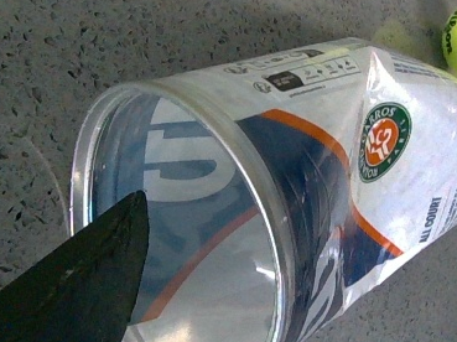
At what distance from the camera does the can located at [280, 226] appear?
I'd say 4.1 in.
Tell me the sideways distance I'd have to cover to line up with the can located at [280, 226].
Just about 0.5 in left.
